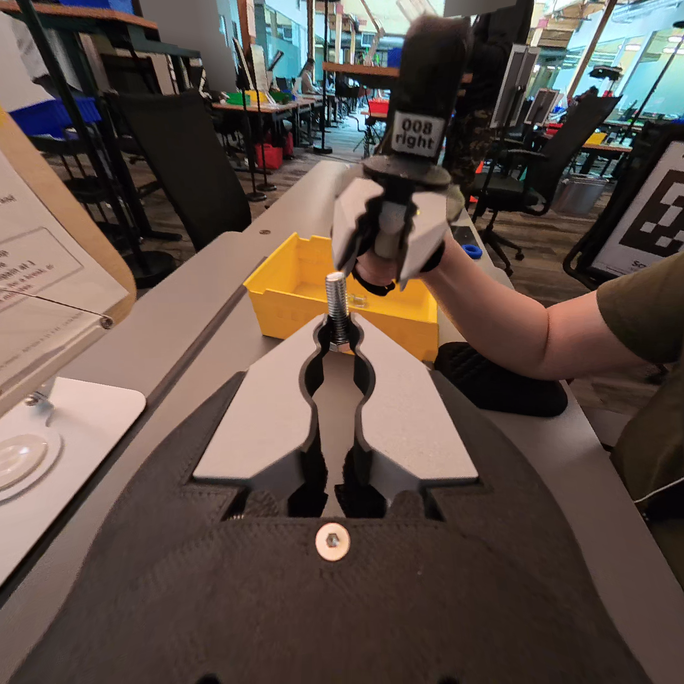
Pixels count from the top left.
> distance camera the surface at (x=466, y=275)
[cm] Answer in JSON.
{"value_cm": 36.0}
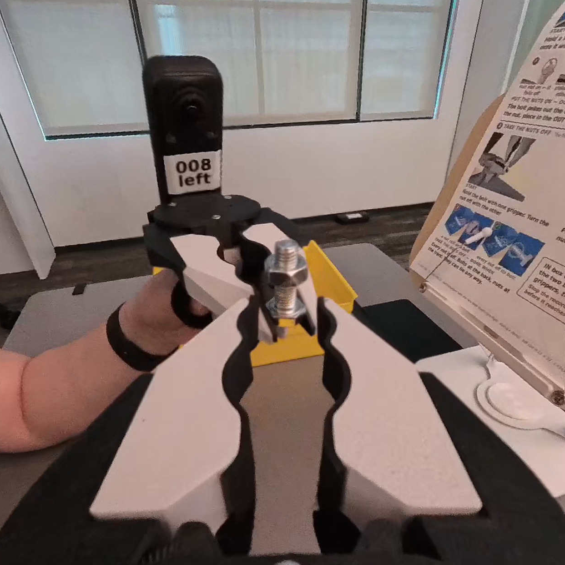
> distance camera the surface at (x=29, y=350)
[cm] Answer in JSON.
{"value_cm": 58.5}
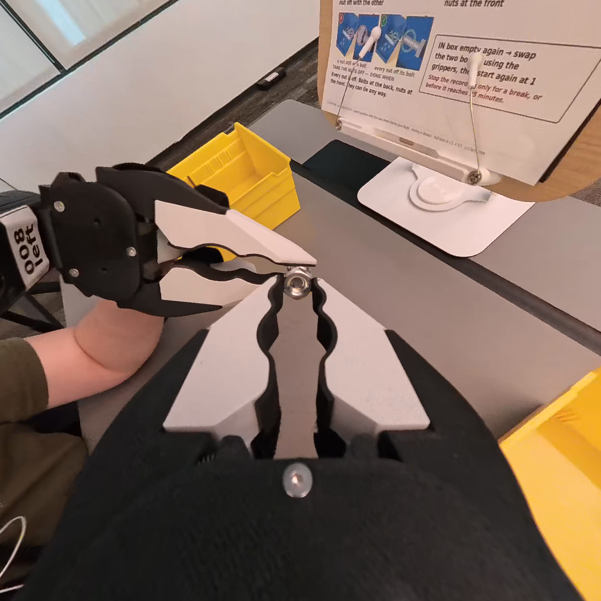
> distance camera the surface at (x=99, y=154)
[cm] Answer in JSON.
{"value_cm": 220.1}
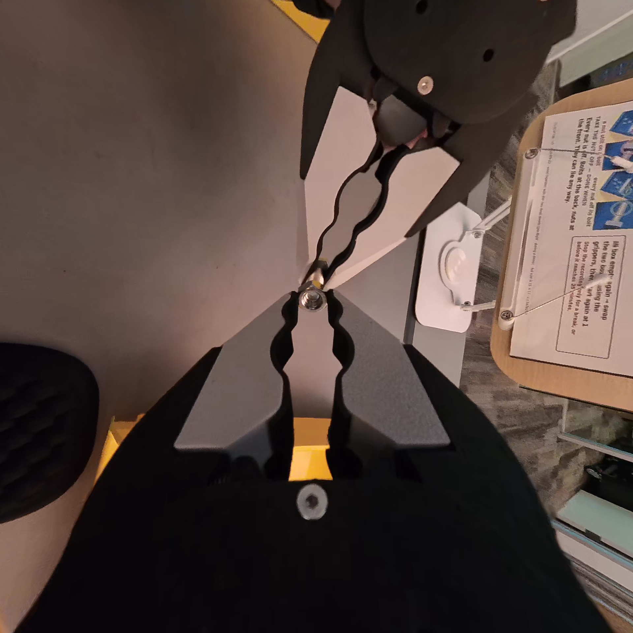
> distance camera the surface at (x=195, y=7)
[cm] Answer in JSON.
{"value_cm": 24.2}
